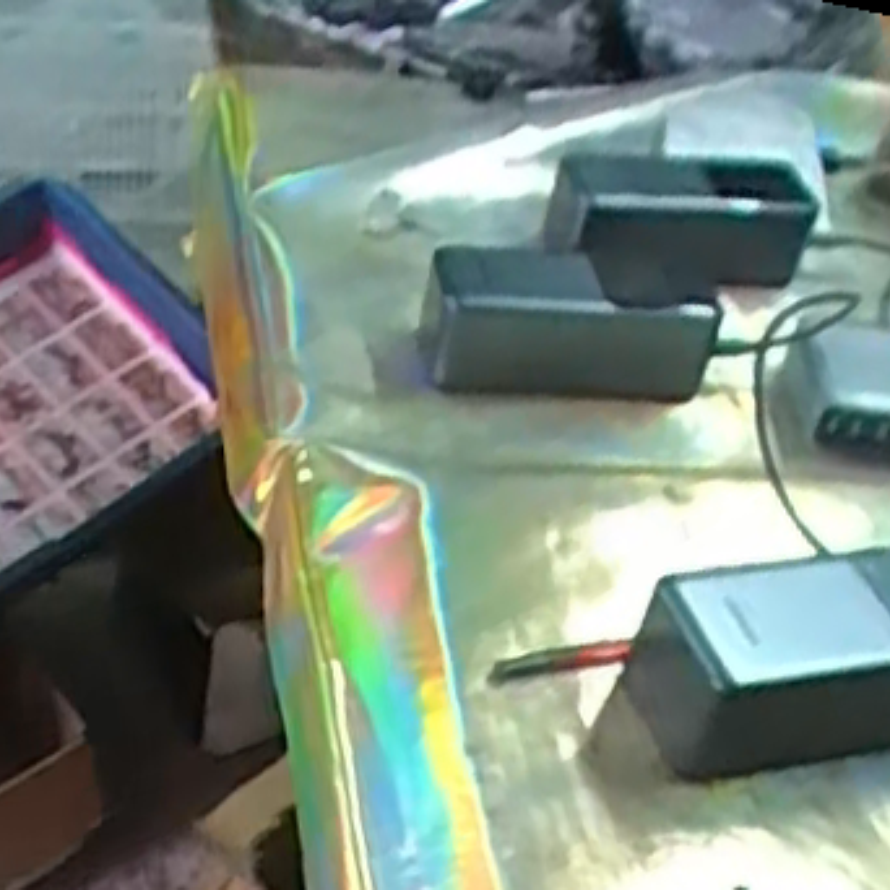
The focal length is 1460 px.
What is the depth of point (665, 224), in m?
0.699
